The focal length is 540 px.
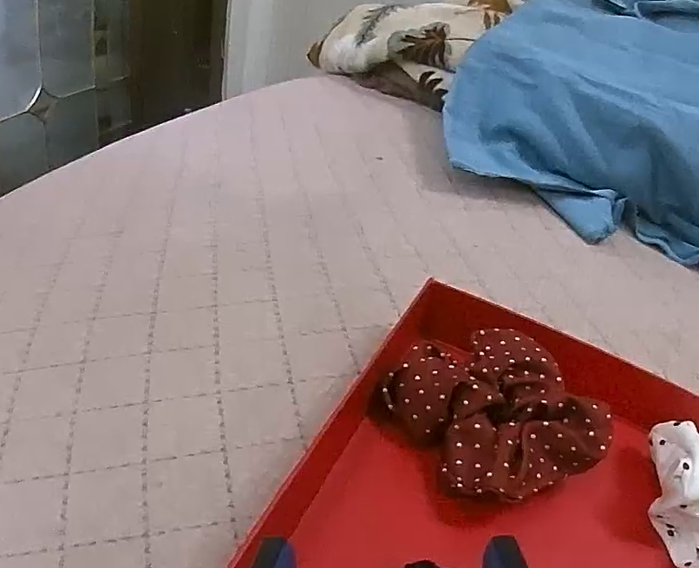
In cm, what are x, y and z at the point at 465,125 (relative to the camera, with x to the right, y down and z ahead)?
(11.6, -17.1, 53.8)

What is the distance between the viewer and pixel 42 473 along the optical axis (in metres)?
0.193

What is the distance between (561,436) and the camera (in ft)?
0.656

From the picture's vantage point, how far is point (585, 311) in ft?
1.152

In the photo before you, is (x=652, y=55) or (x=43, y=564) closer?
(x=43, y=564)

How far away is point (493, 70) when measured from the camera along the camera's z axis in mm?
561

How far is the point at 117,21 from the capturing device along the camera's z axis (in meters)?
0.819

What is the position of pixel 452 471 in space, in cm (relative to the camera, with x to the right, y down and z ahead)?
(4.0, 7.3, 19.6)

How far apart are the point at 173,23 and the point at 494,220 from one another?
0.821m

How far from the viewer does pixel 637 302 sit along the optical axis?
0.382 meters

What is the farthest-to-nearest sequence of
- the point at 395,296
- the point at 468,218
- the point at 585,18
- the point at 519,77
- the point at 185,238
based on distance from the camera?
the point at 585,18 → the point at 519,77 → the point at 468,218 → the point at 185,238 → the point at 395,296

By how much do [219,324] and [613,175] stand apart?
42.4cm

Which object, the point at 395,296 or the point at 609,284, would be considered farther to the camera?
the point at 609,284

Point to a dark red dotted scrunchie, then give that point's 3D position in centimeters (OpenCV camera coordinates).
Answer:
(496,416), at (6.3, 5.5, 21.5)

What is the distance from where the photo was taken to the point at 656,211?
501mm

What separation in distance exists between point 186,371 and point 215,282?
8.2 centimetres

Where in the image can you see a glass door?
(22,5)

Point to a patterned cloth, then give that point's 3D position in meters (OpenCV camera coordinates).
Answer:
(395, 34), at (0.054, -0.342, 0.665)

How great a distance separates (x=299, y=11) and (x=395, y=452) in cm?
106.4

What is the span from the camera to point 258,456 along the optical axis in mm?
213
